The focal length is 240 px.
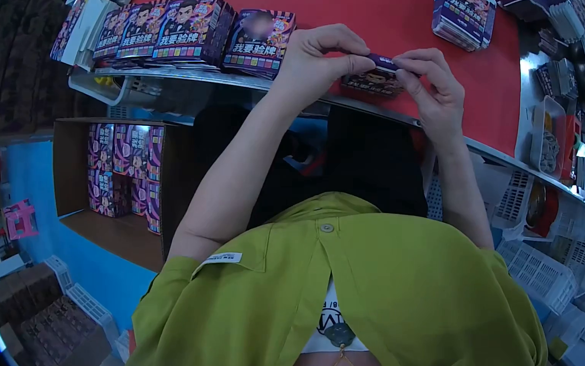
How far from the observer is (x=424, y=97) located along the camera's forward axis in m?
0.21

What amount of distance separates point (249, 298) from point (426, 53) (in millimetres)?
299

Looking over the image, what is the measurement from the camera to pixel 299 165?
88.7cm

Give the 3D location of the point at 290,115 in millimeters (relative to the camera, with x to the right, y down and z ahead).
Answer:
(-3, -70, 241)

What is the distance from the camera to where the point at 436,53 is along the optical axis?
0.19 metres

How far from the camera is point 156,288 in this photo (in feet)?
0.68

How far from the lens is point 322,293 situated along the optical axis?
182 millimetres

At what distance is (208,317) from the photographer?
0.537ft

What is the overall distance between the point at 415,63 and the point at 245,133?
202 millimetres

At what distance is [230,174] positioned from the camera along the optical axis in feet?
0.87

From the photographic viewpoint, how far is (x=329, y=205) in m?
0.32

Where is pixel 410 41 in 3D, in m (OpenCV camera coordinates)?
(0.189, -0.230, 0.296)

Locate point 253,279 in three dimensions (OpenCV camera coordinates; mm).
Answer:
(-34, 82, 186)

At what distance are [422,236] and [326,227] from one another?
0.316 ft

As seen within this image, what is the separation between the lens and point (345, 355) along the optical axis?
13.8cm
